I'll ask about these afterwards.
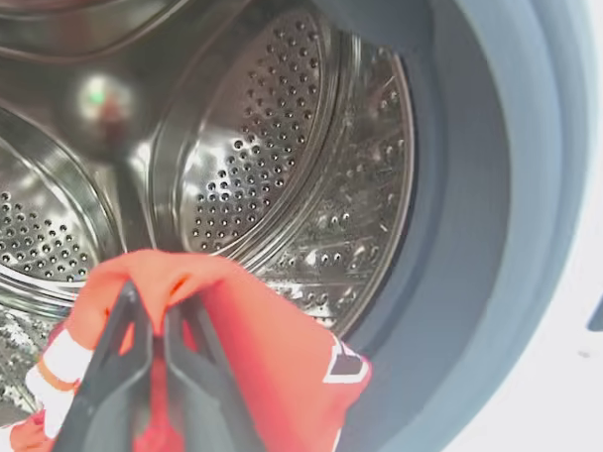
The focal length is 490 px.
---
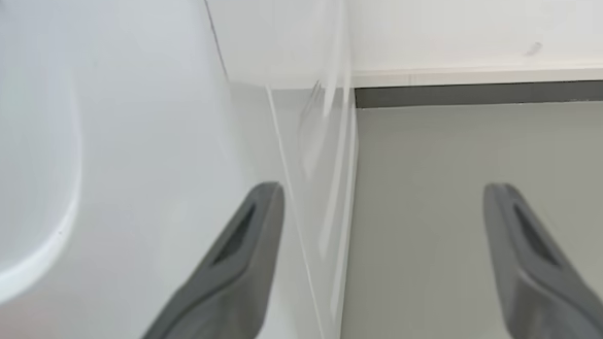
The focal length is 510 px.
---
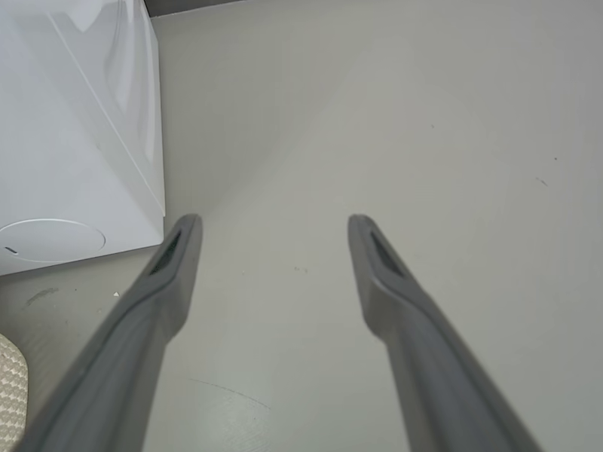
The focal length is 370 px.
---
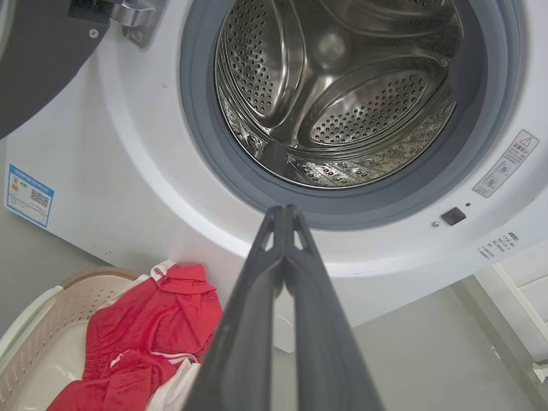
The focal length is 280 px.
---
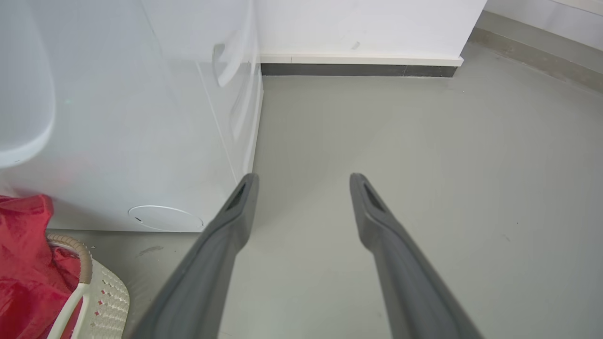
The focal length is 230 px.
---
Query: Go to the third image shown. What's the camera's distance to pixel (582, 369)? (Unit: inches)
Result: Its depth is about 17.6 in.
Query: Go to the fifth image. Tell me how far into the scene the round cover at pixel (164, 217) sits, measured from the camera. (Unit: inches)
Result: About 15.3 in.
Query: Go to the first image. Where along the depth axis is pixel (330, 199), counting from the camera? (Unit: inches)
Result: Maybe 22.8 in.
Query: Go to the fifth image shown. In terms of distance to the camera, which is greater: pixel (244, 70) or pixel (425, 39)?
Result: Pixel (425, 39) is deeper.
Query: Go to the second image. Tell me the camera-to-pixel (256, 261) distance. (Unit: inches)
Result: 3.6 in.
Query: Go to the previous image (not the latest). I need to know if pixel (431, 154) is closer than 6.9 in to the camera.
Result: no
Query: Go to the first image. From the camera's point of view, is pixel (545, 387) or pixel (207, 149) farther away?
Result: Probably pixel (207, 149).
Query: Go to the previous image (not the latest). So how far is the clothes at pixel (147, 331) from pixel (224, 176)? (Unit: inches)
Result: Around 10.3 in, point to point.
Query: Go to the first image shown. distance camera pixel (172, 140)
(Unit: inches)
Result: The depth is 21.2 in.
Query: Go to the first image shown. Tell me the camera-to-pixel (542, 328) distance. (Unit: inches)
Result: Estimated at 9.6 in.
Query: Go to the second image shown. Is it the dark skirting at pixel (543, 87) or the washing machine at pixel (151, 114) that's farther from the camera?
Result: The dark skirting lies farther out.
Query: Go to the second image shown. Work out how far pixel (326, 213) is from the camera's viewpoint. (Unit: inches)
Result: 19.9 in.
